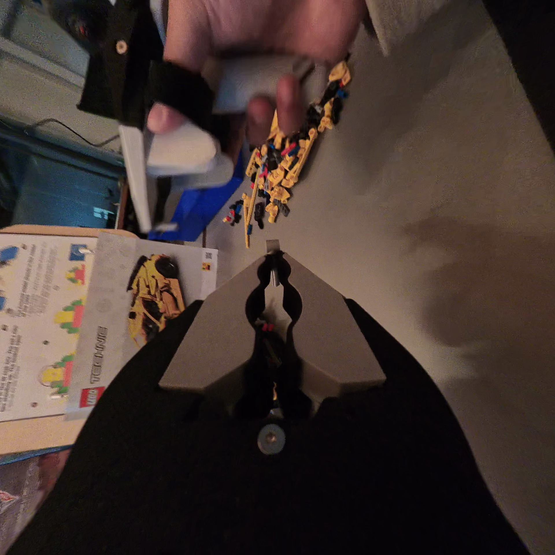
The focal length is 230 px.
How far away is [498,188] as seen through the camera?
13.1 centimetres

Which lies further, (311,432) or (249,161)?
(249,161)

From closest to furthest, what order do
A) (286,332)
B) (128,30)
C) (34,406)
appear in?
(128,30) < (286,332) < (34,406)

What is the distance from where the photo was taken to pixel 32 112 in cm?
335.0

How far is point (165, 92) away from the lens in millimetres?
130

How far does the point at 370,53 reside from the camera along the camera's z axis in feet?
0.70

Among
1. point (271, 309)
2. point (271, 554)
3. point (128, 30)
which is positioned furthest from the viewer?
point (271, 309)

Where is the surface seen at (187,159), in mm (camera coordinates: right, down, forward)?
(-57, -75, 148)

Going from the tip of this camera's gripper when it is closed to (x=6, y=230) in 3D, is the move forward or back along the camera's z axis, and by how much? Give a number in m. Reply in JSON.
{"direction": "forward", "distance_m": 0.233}

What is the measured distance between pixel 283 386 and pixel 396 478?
0.19 meters

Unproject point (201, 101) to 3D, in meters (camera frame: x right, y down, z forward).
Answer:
(-0.045, -0.104, 0.138)

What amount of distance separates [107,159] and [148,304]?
15.738 ft

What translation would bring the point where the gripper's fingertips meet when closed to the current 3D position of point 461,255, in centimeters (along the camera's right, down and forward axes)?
(11.1, 0.1, -1.2)

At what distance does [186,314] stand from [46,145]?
2.396ft

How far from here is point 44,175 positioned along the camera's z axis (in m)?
3.45

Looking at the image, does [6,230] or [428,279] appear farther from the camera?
[6,230]

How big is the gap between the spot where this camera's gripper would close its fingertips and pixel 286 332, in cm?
13.9

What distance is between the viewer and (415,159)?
0.558ft

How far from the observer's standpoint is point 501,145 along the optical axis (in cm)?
13.2

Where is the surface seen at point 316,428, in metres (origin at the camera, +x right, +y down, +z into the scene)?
(0.009, 0.033, 0.052)

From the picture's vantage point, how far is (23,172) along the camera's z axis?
3333 mm

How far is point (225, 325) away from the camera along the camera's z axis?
0.08 meters

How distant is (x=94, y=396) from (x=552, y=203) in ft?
1.55

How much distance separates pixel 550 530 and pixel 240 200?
0.41m

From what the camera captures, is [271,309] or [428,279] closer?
[428,279]

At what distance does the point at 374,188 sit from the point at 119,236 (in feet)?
1.29

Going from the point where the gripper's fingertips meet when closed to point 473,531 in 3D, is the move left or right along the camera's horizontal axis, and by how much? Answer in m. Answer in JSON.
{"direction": "right", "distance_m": 0.032}
